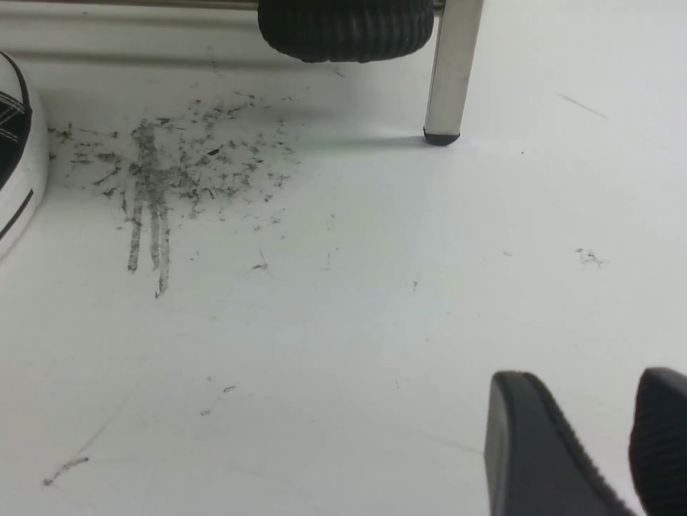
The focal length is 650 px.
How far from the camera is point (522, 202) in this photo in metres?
0.362

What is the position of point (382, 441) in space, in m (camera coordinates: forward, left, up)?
(0.247, -0.015, -0.070)

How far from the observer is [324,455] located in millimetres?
241

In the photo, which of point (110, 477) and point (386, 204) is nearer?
point (110, 477)

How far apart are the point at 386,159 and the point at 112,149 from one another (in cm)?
16.1

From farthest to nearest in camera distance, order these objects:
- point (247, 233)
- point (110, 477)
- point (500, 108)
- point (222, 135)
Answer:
point (500, 108) → point (222, 135) → point (247, 233) → point (110, 477)

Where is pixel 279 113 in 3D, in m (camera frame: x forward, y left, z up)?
(0.417, 0.041, 0.093)

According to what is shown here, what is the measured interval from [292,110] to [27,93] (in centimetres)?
15.6

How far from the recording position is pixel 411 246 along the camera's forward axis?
33.0 cm

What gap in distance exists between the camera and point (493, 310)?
300 millimetres

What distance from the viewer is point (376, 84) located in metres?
0.451

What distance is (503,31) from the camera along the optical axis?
0.526 m

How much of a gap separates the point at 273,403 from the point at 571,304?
147 mm

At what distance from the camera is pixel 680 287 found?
12.52 inches

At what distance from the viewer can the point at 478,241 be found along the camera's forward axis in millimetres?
335

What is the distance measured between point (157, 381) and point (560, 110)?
1.044 ft

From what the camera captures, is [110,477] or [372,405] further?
[372,405]

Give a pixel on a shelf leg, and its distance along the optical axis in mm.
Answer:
(449, 64), 365 mm
